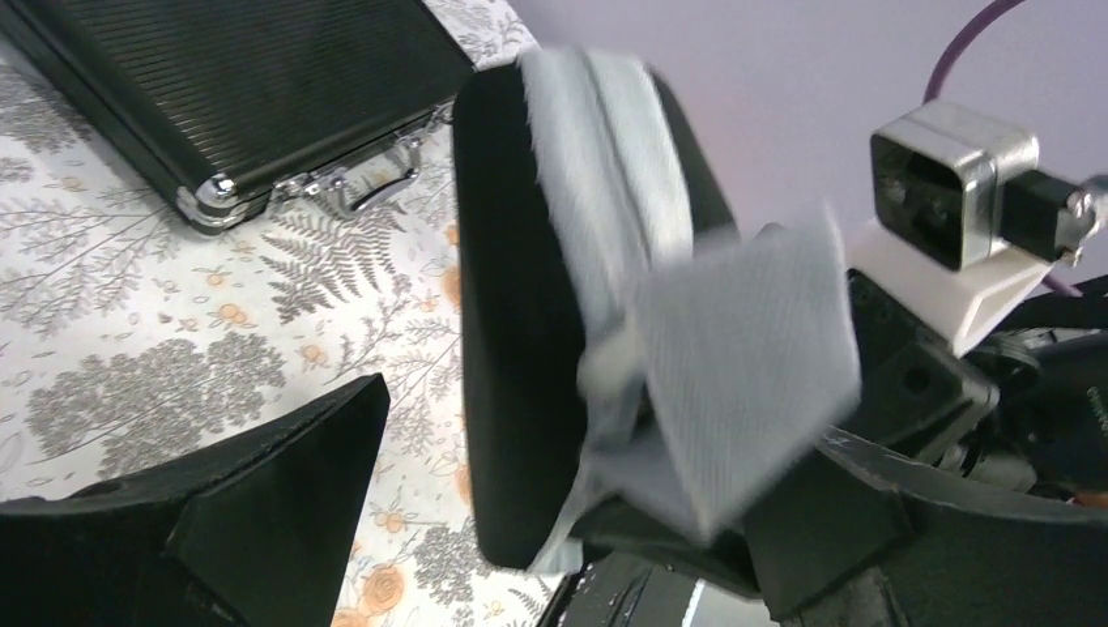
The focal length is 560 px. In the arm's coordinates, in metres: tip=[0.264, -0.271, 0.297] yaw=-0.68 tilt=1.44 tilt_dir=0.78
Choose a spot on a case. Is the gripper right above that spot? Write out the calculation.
Case: at (247, 94)
Spot straight below the gripper: (265, 533)
Error right in the picture ≈ -0.094 m
Error up in the picture ≈ 0.259 m
Picture right, in the arm's axes = (cos(yaw), sin(yaw)) = (cos(-0.68), sin(-0.68)) = (0.778, -0.629)
Picture up, in the arm's axes = (-sin(yaw), cos(yaw)) = (0.629, 0.778)
Move = error right × picture right + error up × picture up = -0.094 × (0.778, -0.629) + 0.259 × (0.629, 0.778) = (0.090, 0.261) m
Target = tip + move = (0.264, -0.271) + (0.090, 0.261) = (0.354, -0.010) m
Length of the move = √(0.090² + 0.261²) = 0.276 m
Lined up (within 0.02 m)? 0.276 ≥ 0.02, so no
